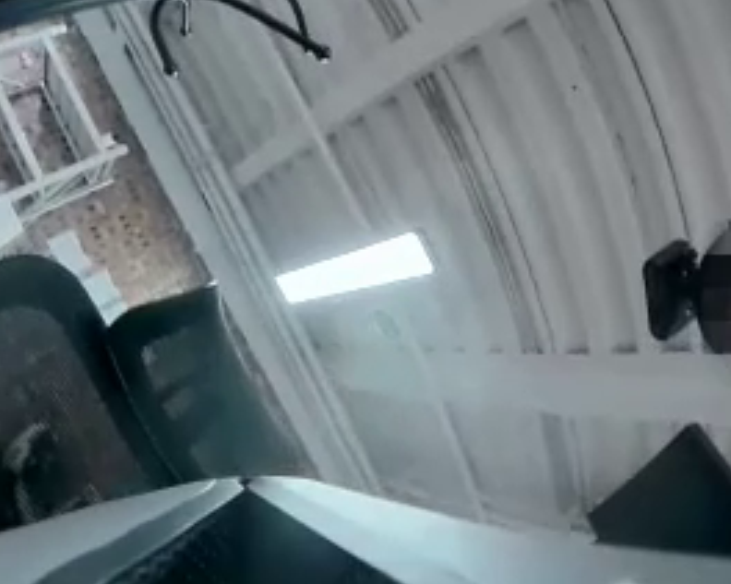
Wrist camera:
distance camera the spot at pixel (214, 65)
The spot at pixel (214, 65) sits about 8.5 feet away.
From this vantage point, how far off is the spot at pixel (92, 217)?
Around 7.9 feet.
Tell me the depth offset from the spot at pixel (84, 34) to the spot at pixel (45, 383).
Estimated -6.9 feet.
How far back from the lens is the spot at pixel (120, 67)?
That's 8.4 feet.
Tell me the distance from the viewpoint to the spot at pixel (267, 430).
Looks like 1.6 feet.
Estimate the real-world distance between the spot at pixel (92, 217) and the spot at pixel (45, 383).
I get 8.9 feet.
